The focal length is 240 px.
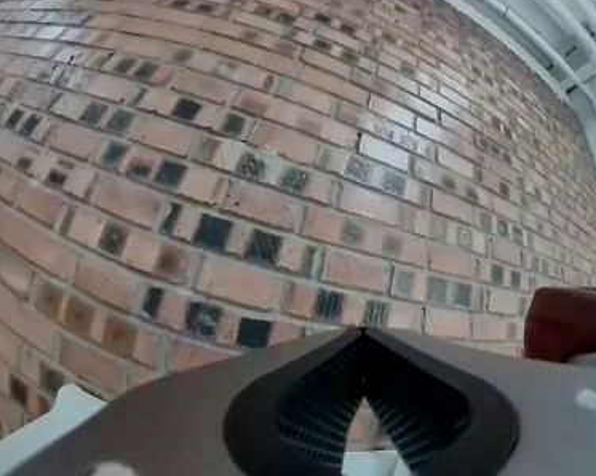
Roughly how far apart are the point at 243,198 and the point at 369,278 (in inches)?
9.45

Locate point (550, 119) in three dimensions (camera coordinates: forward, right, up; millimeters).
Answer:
(667, 1175, 570)

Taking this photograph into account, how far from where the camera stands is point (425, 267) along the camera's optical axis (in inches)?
15.90

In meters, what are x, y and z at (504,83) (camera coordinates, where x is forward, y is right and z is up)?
(0.620, 0.793, 0.624)

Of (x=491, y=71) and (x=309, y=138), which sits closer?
(x=309, y=138)

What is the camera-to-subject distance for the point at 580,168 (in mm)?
646

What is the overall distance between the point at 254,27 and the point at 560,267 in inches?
43.12

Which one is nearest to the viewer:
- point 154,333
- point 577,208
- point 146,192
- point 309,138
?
point 154,333

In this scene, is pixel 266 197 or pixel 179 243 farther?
pixel 266 197

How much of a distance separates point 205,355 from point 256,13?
72.2cm

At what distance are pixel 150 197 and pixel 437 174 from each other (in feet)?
1.768

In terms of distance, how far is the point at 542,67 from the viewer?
0.829 metres

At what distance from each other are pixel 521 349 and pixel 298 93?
0.779m

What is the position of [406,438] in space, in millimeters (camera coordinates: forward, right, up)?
(76, 38, -83)

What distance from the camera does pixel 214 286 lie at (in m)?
0.350

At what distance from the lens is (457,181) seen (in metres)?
0.458

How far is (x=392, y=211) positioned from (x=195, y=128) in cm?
37.8

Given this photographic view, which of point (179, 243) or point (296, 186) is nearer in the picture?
point (179, 243)

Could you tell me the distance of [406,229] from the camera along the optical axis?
41.3cm

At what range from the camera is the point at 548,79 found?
817 millimetres

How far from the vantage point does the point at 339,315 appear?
0.366m

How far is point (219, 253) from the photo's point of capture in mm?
360

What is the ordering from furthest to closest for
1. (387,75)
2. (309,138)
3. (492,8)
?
(492,8) → (387,75) → (309,138)
